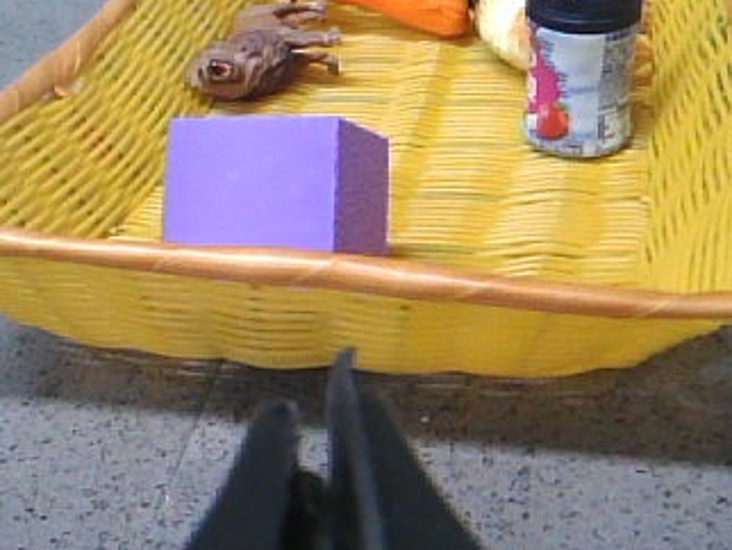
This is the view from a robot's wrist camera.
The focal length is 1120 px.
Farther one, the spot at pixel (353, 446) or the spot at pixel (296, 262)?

the spot at pixel (296, 262)

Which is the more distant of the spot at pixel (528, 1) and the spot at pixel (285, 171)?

the spot at pixel (528, 1)

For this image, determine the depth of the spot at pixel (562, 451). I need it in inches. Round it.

14 in

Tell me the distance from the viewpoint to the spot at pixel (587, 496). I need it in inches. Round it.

14 in

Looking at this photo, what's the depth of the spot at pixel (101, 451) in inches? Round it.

15 in

